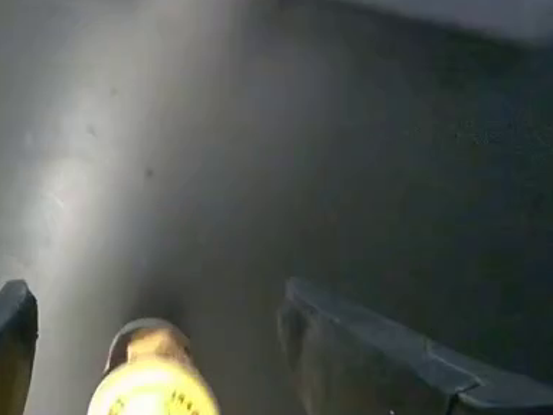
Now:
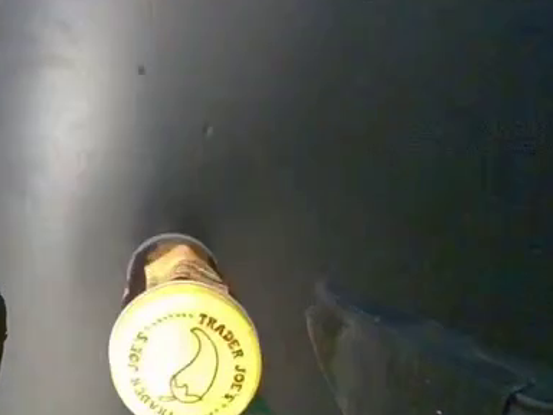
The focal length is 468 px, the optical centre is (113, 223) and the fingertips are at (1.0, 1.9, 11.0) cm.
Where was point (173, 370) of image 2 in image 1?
out of view
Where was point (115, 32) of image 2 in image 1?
[133, 139]
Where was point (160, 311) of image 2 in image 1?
[137, 383]
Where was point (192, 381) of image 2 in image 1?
out of view
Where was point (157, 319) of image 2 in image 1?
[134, 390]
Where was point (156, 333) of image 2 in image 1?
[131, 402]
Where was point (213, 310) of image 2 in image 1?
[184, 389]
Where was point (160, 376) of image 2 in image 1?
out of view
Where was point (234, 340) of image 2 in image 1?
out of view
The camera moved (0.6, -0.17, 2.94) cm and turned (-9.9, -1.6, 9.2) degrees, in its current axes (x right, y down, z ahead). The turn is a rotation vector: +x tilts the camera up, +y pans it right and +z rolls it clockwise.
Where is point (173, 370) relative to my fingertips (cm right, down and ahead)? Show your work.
Same point in image 1: out of view, so can't triangulate
Estimated depth ~ 13.8 cm
Right of the camera = (x - centre x) * depth / focal length = (173 - 113) * 13.8 / 468 = 1.8 cm
Down from the camera = (y - centre y) * depth / focal length = (370 - 223) * 13.8 / 468 = 4.3 cm
From the fingertips = (right, down, depth) - fingertips = (1.8, 4.3, 13.8) - (1.0, 1.9, 11.0) = (0.8, 2.4, 2.8) cm
Between the fingers? no
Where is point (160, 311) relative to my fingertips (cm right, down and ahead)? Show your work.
Same point in image 1: (137, 383)
Lens distortion: small
Without the rotation = (137, 383) rotated by (9.9, 1.6, -9.2) degrees = (167, 291)
Disparity in y = 291 - 311 = -20 px
Pixels from centre = 291 - 223 = 68 px
Depth = (focal length * move down - pixels from centre * move ahead) / disparity = (468 * (-0.17) - 68 * 2.94) / (-20) = (-79.56 - 199.92) / (-20) = -279.48 / (-20) = 14.0 cm
Right of the camera = (x - centre x) * depth / focal length = (160 - 113) * 14.0 / 468 = 1.4 cm
Down from the camera = (y - centre y) * depth / focal length = (311 - 223) * 14.0 / 468 = 2.6 cm
From the fingertips = (right, down, depth) - fingertips = (1.4, 2.6, 14.0) - (1.0, 1.9, 11.0) = (0.4, 0.7, 3.0) cm
Between the fingers? no
